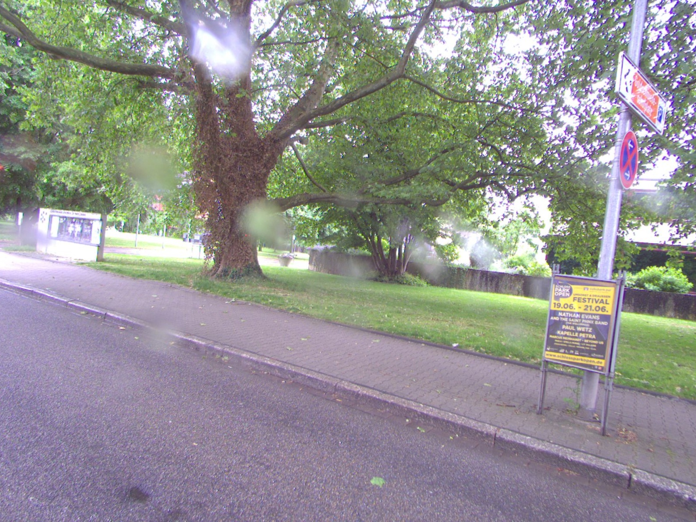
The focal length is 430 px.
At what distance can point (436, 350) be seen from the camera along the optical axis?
7311 mm

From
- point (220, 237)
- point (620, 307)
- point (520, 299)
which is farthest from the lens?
point (520, 299)

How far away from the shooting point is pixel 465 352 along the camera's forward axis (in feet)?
24.1

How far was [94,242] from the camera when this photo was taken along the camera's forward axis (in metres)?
17.0

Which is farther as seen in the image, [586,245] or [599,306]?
[586,245]

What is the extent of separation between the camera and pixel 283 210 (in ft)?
46.0

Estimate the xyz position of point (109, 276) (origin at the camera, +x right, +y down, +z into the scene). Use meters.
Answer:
(-7.42, 0.47, 13.87)

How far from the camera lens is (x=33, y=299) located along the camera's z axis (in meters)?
9.59

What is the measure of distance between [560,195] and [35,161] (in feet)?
98.4

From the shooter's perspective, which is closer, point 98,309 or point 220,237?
point 98,309

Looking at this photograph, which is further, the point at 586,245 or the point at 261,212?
the point at 586,245

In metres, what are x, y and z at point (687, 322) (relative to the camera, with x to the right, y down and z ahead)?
(13.95, 2.43, 16.79)

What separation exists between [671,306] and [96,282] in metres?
25.1

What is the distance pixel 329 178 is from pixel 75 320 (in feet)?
45.1

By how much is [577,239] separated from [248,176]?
1343 centimetres

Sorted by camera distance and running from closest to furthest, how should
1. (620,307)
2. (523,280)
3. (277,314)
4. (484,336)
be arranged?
(620,307)
(484,336)
(277,314)
(523,280)

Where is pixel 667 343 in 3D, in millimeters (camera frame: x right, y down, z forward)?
(8363, 2071, 10715)

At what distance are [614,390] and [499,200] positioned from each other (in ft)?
44.1

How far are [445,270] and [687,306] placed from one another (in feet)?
41.2

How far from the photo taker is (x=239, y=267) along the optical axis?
13638 millimetres

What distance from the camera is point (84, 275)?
13.5 metres

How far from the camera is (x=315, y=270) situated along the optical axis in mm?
30583

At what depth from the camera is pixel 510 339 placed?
8.22 meters
